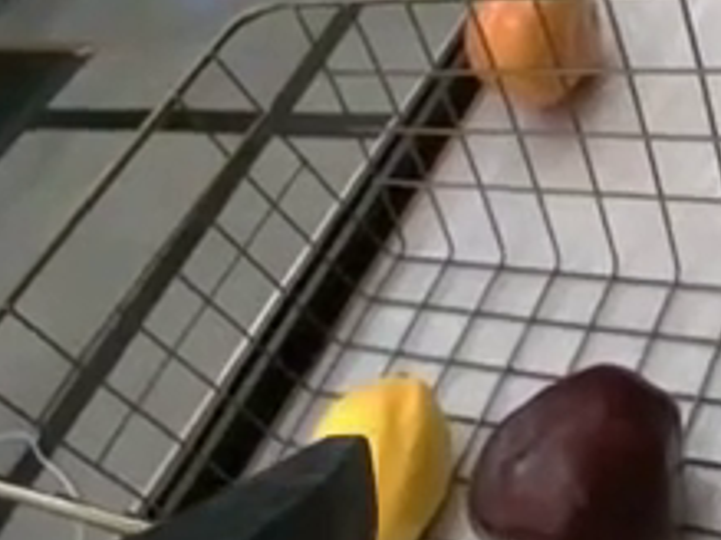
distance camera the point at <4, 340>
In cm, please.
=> It's roughly 231.2 cm from the lens.
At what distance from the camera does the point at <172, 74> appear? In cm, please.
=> Somewhere near 275.8 cm.
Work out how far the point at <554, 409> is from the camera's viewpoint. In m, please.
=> Its depth is about 0.333 m.
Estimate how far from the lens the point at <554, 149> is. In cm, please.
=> Around 51.9 cm.
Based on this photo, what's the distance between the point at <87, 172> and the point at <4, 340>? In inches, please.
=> Looks like 18.9 in.
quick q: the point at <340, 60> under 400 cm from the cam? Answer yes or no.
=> yes
